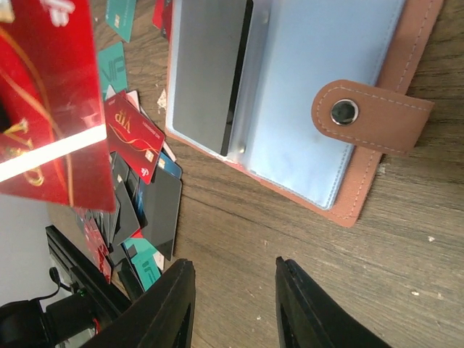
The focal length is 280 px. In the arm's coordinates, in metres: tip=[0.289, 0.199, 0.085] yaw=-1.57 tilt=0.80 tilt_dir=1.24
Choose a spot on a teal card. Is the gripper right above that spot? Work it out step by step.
Teal card: pixel (112, 63)
Going straight down, the gripper lands at: (331, 221)
Gap right in the picture ≈ -0.242 m
Gap up in the picture ≈ 0.106 m
Picture right, in the arm's axes = (cos(yaw), sin(yaw)) = (cos(-1.57), sin(-1.57)) = (0.001, -1.000)
Picture up, in the arm's axes = (-sin(yaw), cos(yaw)) = (1.000, 0.001)
Move = gap right · picture right + gap up · picture up = -0.242 · (0.001, -1.000) + 0.106 · (1.000, 0.001) = (0.106, 0.242) m
Target = tip + move = (0.289, 0.199) + (0.106, 0.242) = (0.395, 0.441) m
Length of the move = √(0.106² + 0.242²) = 0.264 m
Lined up (within 0.02 m)? 0.264 ≥ 0.02, so no
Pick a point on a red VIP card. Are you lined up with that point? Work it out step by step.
Red VIP card: pixel (134, 137)
Going straight down, the gripper lands at: (331, 221)
Gap right in the picture ≈ -0.200 m
Gap up in the picture ≈ 0.032 m
Picture right, in the arm's axes = (cos(yaw), sin(yaw)) = (cos(-1.57), sin(-1.57)) = (0.001, -1.000)
Picture up, in the arm's axes = (-sin(yaw), cos(yaw)) = (1.000, 0.001)
Move = gap right · picture right + gap up · picture up = -0.200 · (0.001, -1.000) + 0.032 · (1.000, 0.001) = (0.032, 0.200) m
Target = tip + move = (0.289, 0.199) + (0.032, 0.200) = (0.321, 0.399) m
Length of the move = √(0.032² + 0.200²) = 0.203 m
Lined up (within 0.02 m)? 0.203 ≥ 0.02, so no
